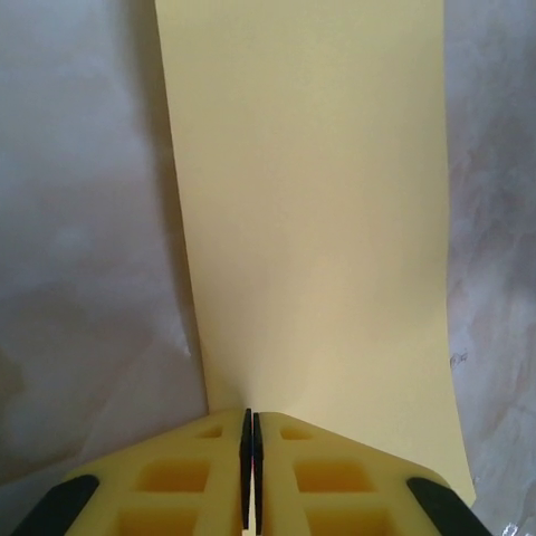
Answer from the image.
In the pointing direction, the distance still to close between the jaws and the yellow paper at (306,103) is 31 mm.
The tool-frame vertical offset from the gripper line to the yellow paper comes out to 63 mm up.
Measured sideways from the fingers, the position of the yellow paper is 11 mm to the right.
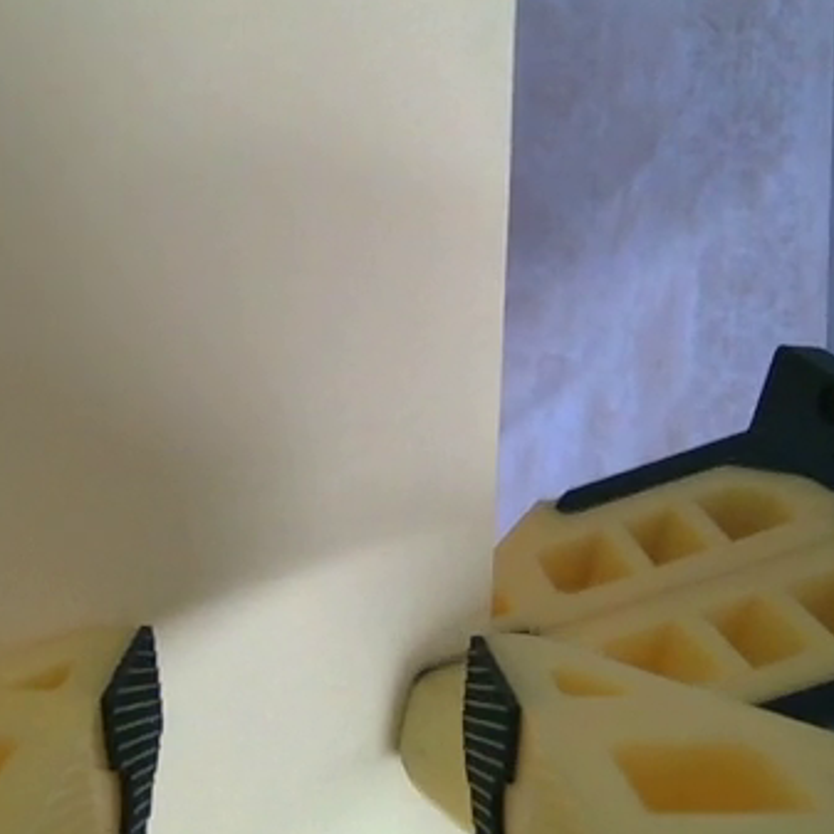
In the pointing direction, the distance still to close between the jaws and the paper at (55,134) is 10 mm.
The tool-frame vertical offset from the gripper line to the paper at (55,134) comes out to 50 mm up.
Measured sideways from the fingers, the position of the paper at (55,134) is 22 mm to the left.
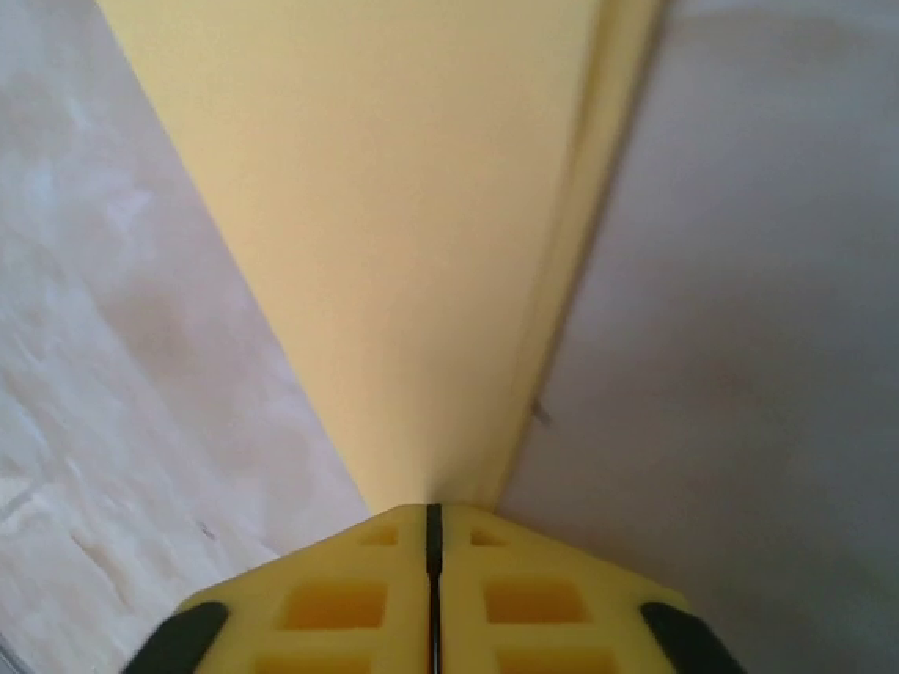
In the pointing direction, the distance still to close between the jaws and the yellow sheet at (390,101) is 15 mm.
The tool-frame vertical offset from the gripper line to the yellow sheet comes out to 61 mm up.
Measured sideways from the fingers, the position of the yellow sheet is 6 mm to the left.
